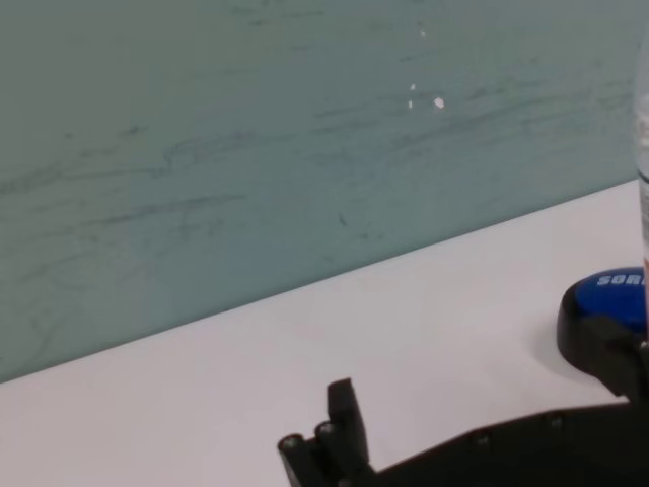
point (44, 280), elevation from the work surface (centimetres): 7
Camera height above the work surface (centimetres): 21
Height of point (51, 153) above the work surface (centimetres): 16
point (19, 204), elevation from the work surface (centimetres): 13
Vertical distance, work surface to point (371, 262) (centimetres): 0
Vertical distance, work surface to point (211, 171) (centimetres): 12
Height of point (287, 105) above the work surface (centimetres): 15
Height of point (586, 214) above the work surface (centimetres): 0
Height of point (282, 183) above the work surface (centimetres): 9
